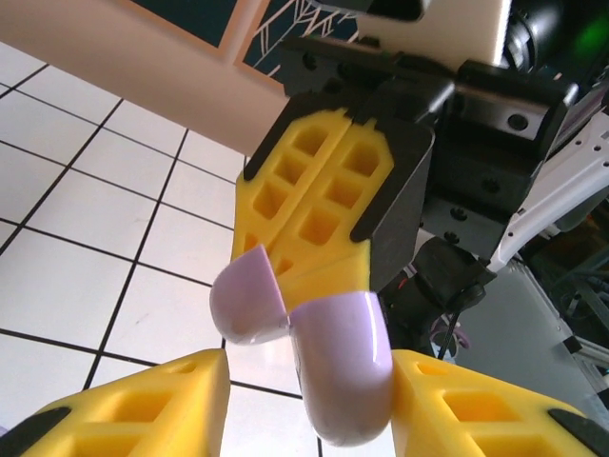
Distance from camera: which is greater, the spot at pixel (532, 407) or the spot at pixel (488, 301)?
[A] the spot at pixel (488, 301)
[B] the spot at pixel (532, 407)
[A]
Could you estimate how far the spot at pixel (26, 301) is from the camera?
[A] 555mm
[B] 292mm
[B]
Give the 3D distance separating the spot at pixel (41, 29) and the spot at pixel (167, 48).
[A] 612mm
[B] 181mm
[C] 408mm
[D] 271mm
[B]
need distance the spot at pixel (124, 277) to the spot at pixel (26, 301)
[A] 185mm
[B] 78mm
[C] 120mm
[B]
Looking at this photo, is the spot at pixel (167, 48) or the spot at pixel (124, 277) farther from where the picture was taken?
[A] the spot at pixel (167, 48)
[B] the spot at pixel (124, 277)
[A]
